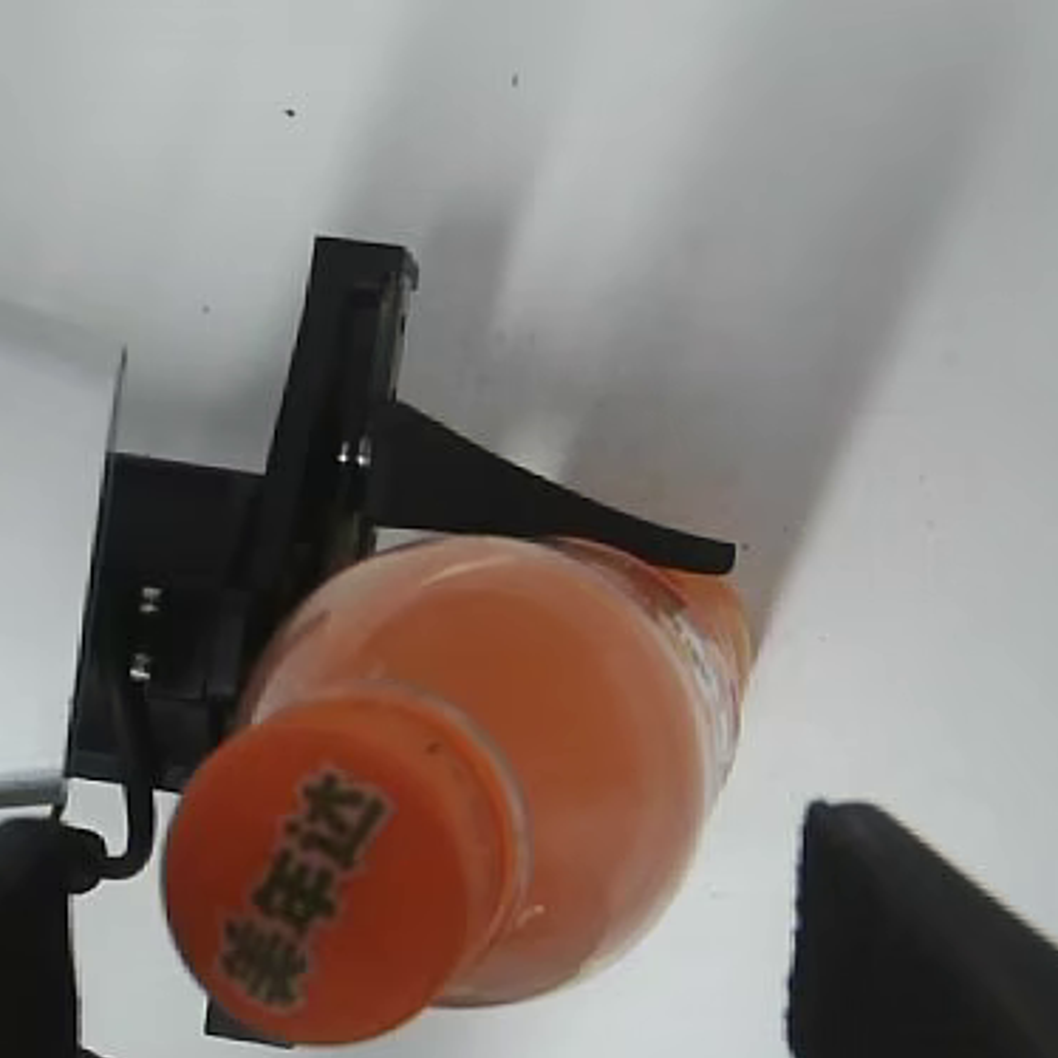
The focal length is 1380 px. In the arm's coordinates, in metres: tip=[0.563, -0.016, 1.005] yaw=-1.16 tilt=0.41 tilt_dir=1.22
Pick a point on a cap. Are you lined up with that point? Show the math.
Cap: at (346, 869)
Going straight down, the gripper lands at: (437, 917)
Offset right in the image ≈ -0.008 m
Offset up in the image ≈ 0.005 m
Image right, in the arm's axes = (cos(yaw), sin(yaw)) = (cos(-1.16), sin(-1.16)) = (0.399, -0.917)
Image up, in the arm's axes = (-sin(yaw), cos(yaw)) = (0.917, 0.399)
Move = offset right × image right + offset up × image up = -0.008 × (0.399, -0.917) + 0.005 × (0.917, 0.399) = (0.001, 0.009) m
Goal = tip + move = (0.563, -0.016) + (0.001, 0.009) = (0.564, -0.007) m
Distance to move = √(0.001² + 0.009²) = 0.009 m
Lined up (within 0.02 m)? 0.009 < 0.02, so yes
